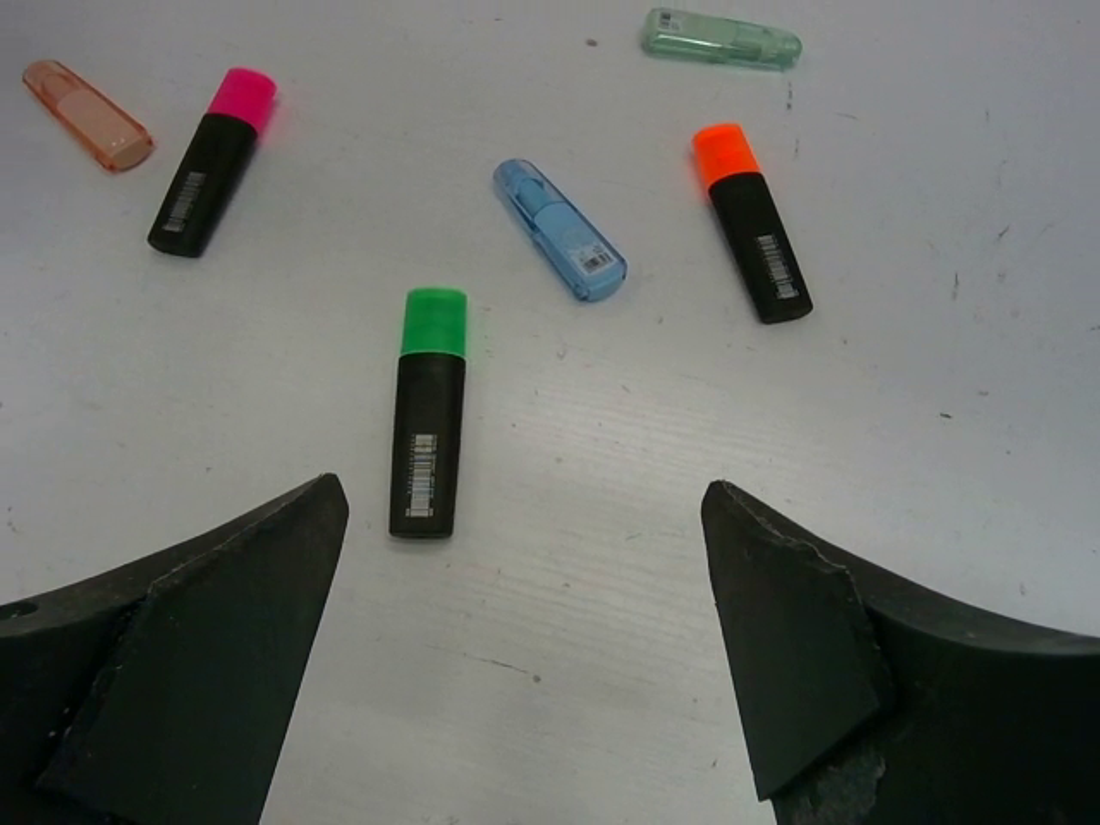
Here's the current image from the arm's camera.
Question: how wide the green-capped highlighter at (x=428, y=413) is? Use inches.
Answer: I'd estimate 1.0 inches.

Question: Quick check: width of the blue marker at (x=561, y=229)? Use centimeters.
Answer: Looks like 2.4 centimeters.

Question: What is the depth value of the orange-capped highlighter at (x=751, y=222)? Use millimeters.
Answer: The depth is 304 millimeters.

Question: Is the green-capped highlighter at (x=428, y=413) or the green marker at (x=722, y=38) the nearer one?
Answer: I'd say the green-capped highlighter.

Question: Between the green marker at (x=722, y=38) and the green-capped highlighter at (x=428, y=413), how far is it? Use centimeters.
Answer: It's about 26.3 centimeters.

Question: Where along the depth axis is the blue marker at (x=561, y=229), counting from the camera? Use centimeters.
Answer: Looks like 30.1 centimeters.

